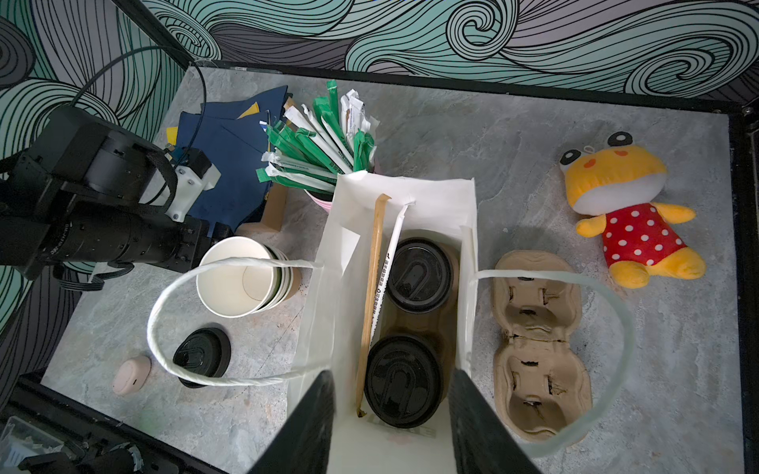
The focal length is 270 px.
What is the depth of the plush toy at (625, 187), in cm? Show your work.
Physical size ≈ 19.6 cm
Edges: (611, 135), (650, 275)
Apparent size = √((650 - 611)² + (275 - 135)²) = 145 px
Distance from the camera = focal length · physical size / apparent size = 270 · 19.6 / 145 = 36.5 cm
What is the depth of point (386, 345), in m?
0.295
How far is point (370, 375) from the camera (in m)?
0.286
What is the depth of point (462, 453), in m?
0.082
